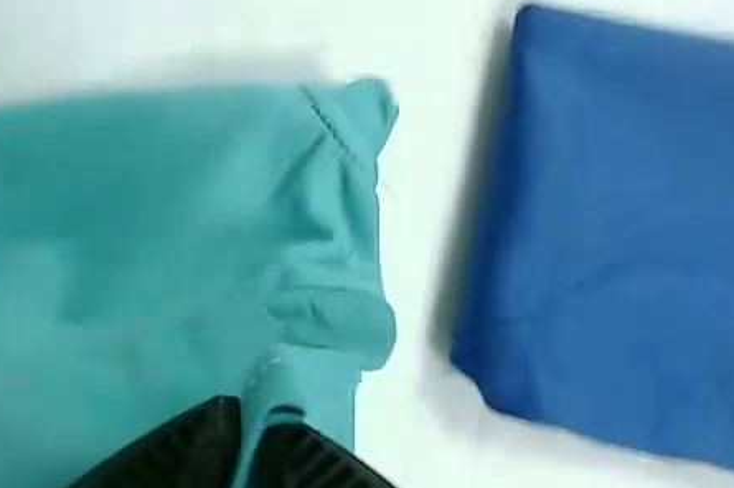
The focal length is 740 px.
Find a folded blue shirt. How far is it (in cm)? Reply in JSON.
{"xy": [630, 236], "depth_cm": 24.7}
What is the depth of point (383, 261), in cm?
26.4
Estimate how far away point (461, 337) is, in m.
0.255
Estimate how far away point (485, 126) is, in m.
0.262
